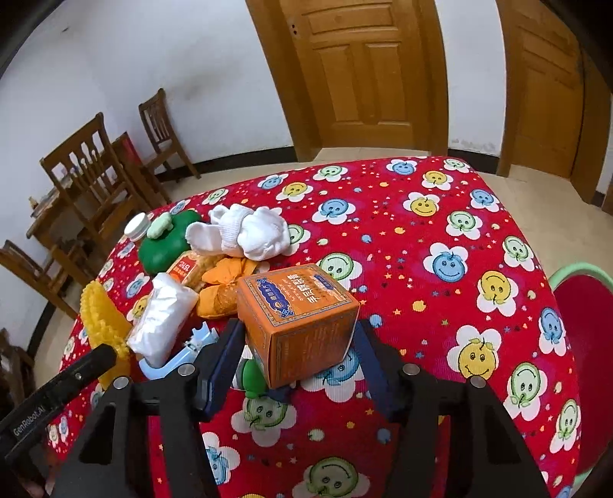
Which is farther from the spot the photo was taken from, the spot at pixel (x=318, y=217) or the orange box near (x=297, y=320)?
spot at pixel (x=318, y=217)
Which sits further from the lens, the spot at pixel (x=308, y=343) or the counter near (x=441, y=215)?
counter near (x=441, y=215)
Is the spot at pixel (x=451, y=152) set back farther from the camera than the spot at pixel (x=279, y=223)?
Yes.
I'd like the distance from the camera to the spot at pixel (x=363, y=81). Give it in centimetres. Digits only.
109.9
